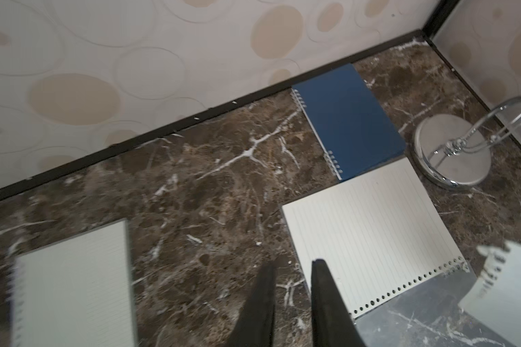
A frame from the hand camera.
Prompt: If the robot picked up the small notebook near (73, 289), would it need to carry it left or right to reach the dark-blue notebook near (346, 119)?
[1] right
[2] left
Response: 1

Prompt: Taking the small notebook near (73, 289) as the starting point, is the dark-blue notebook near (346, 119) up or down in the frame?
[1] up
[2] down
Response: 1

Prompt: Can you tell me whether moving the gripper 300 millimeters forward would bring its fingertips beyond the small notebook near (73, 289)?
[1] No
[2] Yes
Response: 2

